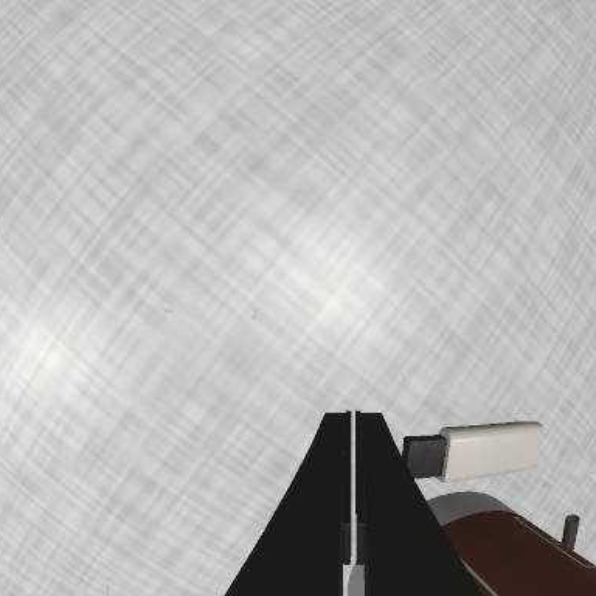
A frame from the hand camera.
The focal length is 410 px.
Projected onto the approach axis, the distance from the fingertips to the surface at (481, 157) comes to 0.031 m.
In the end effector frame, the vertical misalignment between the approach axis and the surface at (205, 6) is 0.121 m up.
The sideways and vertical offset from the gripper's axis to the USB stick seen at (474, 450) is 0.035 m right and 0.011 m down.
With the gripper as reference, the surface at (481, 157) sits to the right.
